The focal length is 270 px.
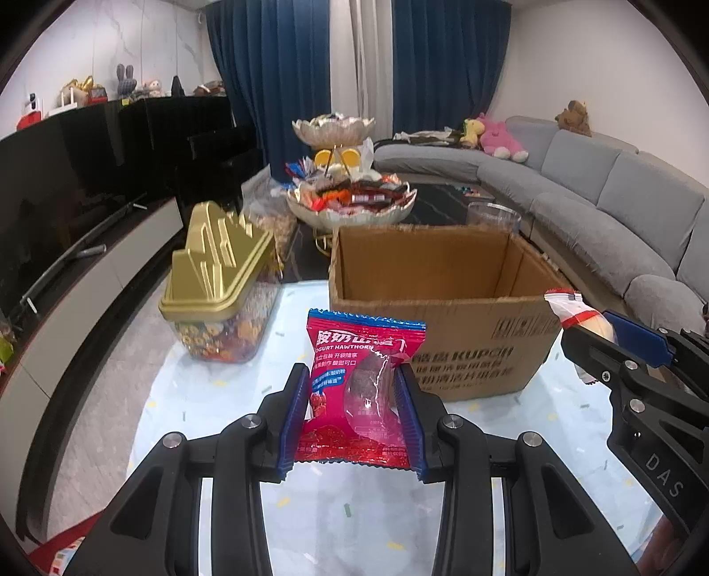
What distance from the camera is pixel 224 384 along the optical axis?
317mm

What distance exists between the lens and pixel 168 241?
1.32 metres

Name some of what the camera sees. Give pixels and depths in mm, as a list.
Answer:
- red hawthorn packet (359, 390): 99 mm
- gold-lidded candy tub (222, 288): 295 mm
- open cardboard box (426, 284): 355 mm

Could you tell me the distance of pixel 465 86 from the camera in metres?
1.87

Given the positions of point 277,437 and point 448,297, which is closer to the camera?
point 277,437

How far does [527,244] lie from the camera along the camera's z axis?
282 mm

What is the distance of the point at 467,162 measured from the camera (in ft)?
5.40

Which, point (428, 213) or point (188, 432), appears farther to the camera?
point (428, 213)

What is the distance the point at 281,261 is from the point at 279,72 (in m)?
2.44

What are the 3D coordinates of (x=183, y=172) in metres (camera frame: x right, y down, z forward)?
(-1.063, -0.814, 1.344)

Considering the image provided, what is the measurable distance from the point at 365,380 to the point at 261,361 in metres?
0.28

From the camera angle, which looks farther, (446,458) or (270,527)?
(270,527)

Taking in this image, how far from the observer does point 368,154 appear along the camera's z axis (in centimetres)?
76.4

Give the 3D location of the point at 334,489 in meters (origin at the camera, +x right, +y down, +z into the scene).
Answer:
(-0.016, 0.182, 0.218)

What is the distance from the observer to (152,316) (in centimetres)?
106.8

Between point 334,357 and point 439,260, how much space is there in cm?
26.4

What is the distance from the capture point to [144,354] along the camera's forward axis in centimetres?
88.1

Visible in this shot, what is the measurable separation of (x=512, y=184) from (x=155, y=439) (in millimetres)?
1759
